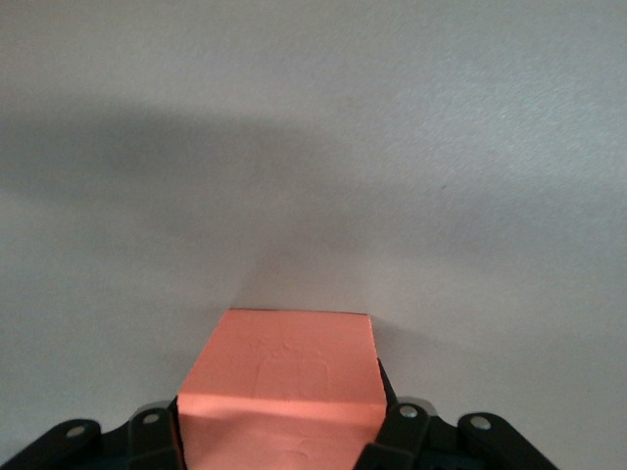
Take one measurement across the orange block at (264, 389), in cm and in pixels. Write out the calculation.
Actual size ≈ 6.4 cm
Opposite edges: (180, 389), (383, 389)
Apparent size = 383 - 180 = 203 px
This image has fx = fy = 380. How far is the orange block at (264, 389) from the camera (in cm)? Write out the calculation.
Distance = focal length · actual size / apparent size = 380 · 6.4 / 203 = 12.0 cm
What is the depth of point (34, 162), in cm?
15.2
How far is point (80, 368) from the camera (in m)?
0.175
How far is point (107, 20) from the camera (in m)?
0.139
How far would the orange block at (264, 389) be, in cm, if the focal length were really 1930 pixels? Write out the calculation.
Distance = focal length · actual size / apparent size = 1930 · 6.4 / 203 = 60.8 cm
